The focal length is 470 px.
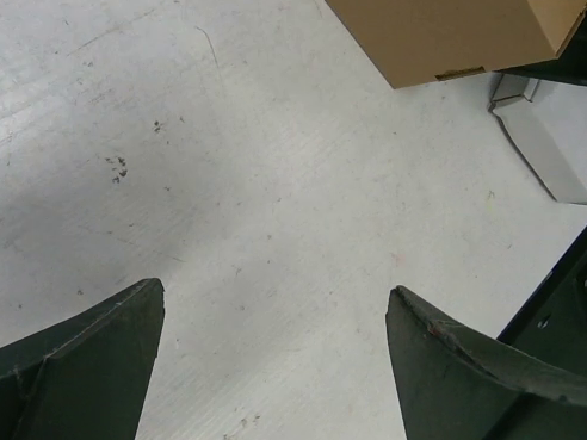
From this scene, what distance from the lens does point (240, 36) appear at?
23.3cm

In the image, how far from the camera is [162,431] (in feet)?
0.742

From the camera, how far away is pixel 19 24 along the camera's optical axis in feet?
0.600

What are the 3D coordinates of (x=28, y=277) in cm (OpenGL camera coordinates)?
(-10.9, -2.4, -19.0)

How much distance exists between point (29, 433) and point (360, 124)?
0.238 meters

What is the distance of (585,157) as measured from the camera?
0.365m

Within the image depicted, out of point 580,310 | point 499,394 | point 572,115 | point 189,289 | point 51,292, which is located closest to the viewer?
point 499,394

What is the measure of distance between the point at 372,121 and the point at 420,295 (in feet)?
0.399

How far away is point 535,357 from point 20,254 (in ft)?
1.318

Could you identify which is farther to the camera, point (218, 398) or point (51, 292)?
point (218, 398)

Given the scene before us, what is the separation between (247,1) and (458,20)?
0.101m

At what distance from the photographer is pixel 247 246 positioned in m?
0.244

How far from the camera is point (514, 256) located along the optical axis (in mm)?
372

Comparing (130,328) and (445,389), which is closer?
(445,389)

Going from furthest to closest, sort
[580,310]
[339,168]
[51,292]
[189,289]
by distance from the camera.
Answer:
[580,310] > [339,168] > [189,289] > [51,292]

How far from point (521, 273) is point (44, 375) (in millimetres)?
379

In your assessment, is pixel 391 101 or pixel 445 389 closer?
pixel 445 389

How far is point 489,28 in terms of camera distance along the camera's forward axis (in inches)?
8.30

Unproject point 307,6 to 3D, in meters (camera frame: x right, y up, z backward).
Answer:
(0.007, 0.113, -0.252)

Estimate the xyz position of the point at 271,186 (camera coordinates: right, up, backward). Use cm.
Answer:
(-1.2, 1.7, -24.9)

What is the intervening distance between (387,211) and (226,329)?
0.406 feet

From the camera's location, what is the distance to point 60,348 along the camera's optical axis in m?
0.088

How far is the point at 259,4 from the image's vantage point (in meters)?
0.237
